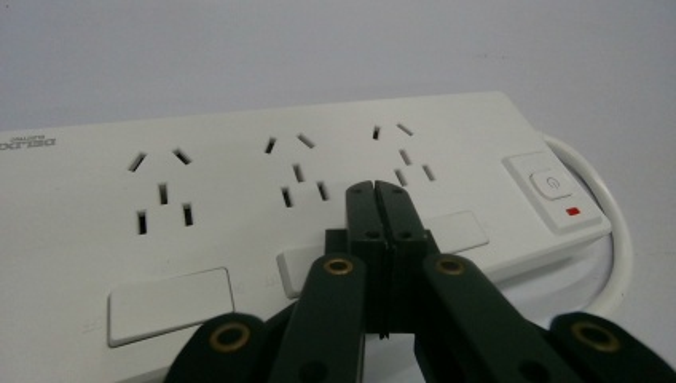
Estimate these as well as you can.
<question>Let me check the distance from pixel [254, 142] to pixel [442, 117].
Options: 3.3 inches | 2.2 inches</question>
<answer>3.3 inches</answer>
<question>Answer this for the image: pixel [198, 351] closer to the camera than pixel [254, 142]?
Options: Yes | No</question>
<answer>Yes</answer>
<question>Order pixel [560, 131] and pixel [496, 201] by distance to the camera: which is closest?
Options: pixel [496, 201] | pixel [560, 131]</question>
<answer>pixel [496, 201]</answer>
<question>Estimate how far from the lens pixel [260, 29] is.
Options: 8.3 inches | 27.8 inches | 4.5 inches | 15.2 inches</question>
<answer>8.3 inches</answer>
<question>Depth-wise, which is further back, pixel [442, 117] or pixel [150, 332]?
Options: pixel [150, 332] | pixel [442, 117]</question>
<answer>pixel [442, 117]</answer>
